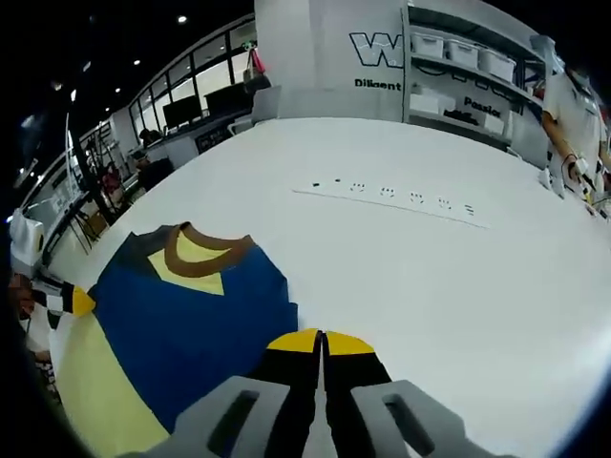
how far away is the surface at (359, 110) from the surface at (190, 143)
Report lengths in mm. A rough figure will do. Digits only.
1644

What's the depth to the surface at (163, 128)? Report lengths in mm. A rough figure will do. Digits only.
1972

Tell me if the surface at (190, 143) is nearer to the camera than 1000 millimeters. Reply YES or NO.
NO

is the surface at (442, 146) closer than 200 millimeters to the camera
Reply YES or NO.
NO

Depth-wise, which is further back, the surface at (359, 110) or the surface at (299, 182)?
surface at (359, 110)

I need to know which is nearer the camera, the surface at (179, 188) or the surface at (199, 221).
surface at (199, 221)

